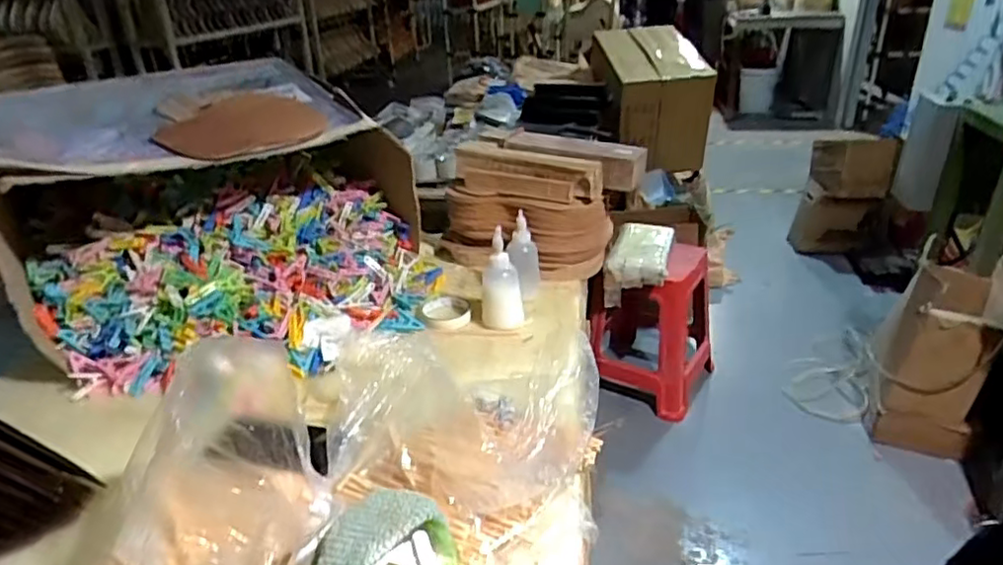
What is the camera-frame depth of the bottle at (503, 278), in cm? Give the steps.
Edge pixels: (497, 226), (513, 329)
Real size across the line of sight ≈ 16.4 cm
Size in pixels = √((513 − 497)² + (329 − 226)²) = 104 px
Focal length ≈ 640 px
Distance = focal length × real size / size in pixels = 640 × 16.4 / 104 = 100.9 cm
